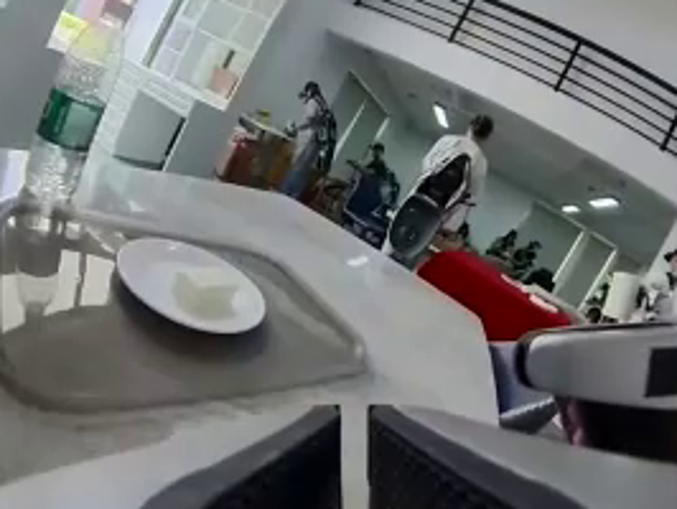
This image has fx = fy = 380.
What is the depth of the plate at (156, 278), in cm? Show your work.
Real size ≈ 15.8 cm
Opposite edges: (117, 254), (263, 320)
Apparent size = √((263 − 117)² + (320 − 254)²) = 160 px
Depth = focal length × real size ÷ apparent size = 380 × 15.8 ÷ 160 = 37.5 cm
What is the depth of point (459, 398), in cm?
45.3
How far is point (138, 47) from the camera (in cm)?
336.9
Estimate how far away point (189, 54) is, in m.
3.07
